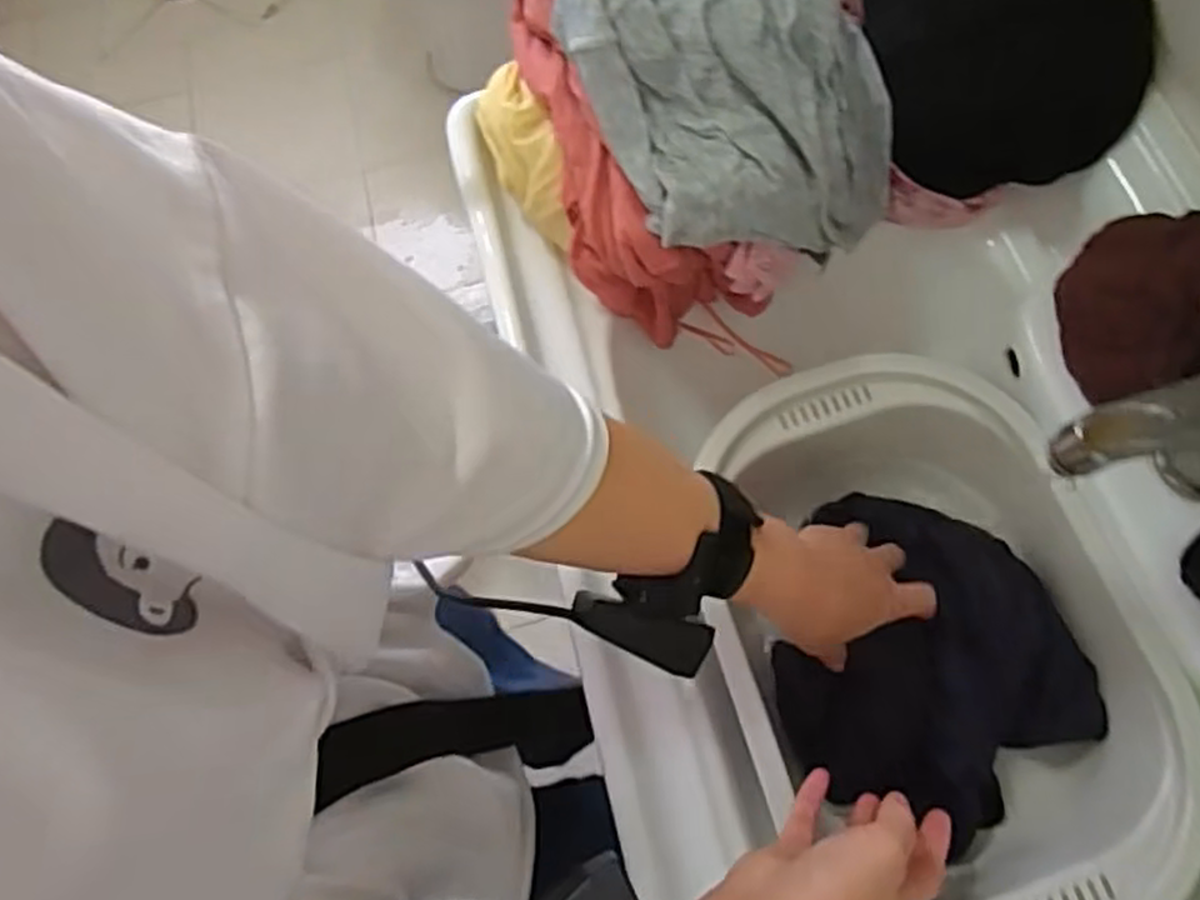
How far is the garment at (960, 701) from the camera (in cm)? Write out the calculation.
Endpoints: (953, 516), (953, 863)
True span ≈ 23.1 cm
Span in the image = 863 − 516 = 347 px
Focal length ≈ 860 px
Distance = focal length × true span / span in the image = 860 × 23.1 / 347 = 57.3 cm
